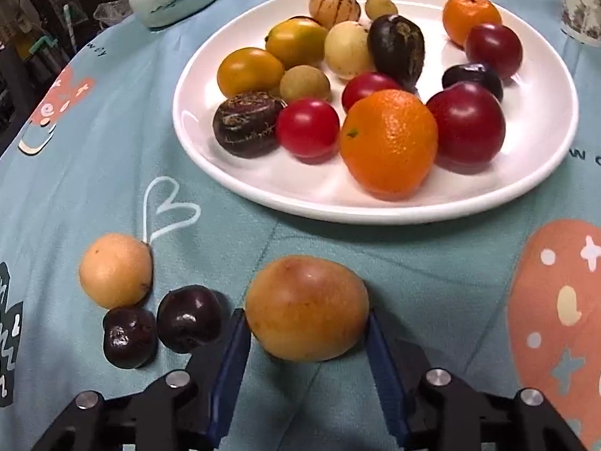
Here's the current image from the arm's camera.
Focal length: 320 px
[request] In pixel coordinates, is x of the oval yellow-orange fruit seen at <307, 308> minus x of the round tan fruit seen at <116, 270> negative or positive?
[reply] Positive
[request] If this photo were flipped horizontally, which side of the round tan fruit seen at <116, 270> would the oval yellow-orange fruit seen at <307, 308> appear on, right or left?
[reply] Left
